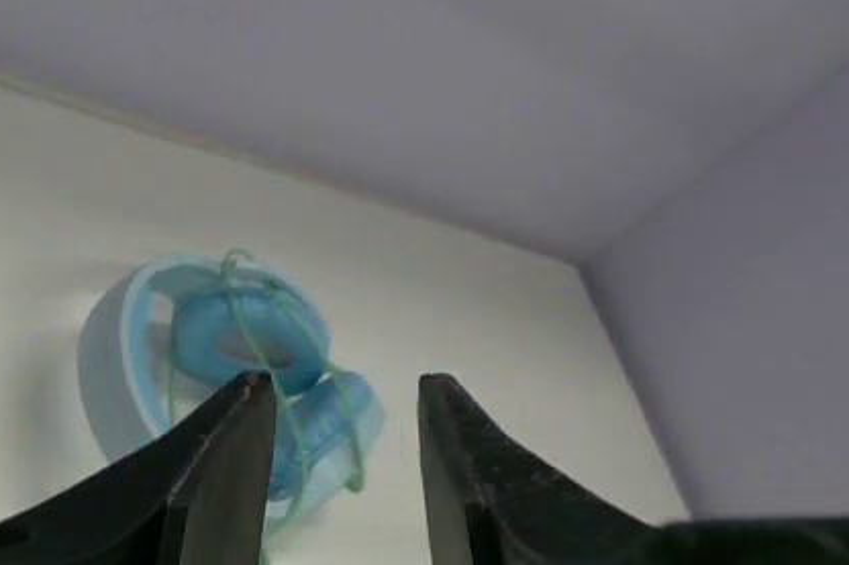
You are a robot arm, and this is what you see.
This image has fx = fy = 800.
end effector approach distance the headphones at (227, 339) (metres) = 0.236
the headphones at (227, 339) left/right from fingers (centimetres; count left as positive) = 9.1
